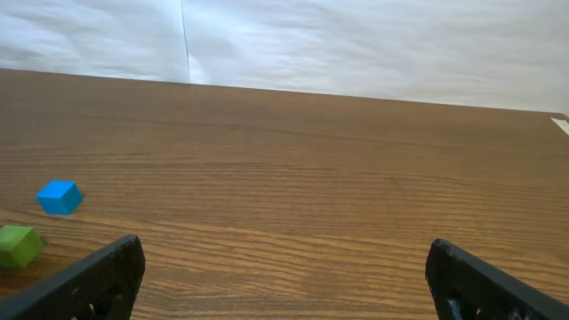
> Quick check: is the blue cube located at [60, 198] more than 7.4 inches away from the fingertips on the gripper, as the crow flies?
yep
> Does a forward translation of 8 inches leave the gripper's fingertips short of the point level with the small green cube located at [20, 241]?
nope
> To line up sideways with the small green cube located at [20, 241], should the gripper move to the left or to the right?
left
